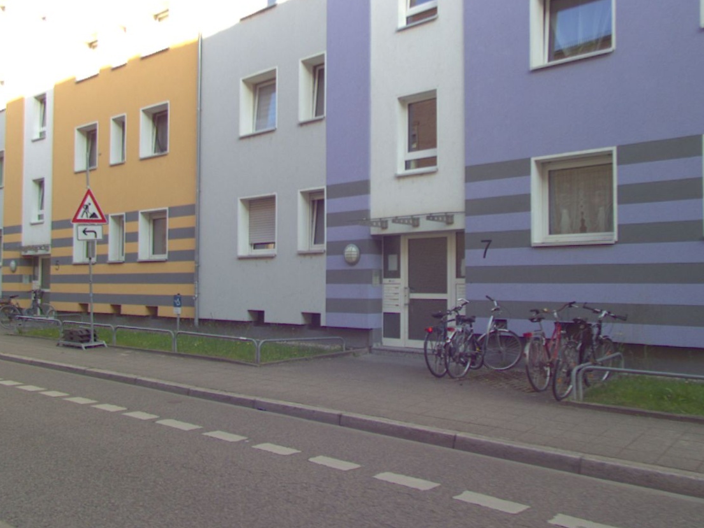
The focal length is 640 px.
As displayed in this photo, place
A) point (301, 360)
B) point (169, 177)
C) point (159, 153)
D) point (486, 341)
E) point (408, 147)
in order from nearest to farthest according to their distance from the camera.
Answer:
point (486, 341), point (301, 360), point (408, 147), point (169, 177), point (159, 153)

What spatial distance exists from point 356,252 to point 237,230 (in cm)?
363

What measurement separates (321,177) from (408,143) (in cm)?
201

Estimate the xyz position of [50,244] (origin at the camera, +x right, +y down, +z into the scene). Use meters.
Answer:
(-9.72, -0.59, 19.89)

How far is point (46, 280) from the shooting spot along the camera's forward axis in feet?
68.3

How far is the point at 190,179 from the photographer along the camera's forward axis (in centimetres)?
1578

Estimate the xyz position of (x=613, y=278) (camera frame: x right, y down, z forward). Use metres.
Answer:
(3.75, 0.20, 9.42)

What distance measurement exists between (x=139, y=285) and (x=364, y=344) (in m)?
7.60

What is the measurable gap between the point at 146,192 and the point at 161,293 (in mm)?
2738

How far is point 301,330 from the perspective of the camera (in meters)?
13.5

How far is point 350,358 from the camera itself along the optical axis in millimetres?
11845

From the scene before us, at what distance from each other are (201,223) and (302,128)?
3.82 meters

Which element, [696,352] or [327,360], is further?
[327,360]

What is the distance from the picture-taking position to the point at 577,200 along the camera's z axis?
10214 millimetres

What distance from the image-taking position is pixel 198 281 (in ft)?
50.6

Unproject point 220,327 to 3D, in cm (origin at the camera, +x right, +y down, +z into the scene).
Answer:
(-318, 147, 1516)

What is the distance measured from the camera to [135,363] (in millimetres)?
11375

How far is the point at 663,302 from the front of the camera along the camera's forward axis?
9.02 meters

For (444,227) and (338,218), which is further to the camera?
(338,218)

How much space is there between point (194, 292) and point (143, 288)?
2102 mm

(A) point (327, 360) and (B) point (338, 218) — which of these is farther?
(B) point (338, 218)

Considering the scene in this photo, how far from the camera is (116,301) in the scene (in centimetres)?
1755

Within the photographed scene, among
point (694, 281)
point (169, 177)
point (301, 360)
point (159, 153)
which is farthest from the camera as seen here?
point (159, 153)
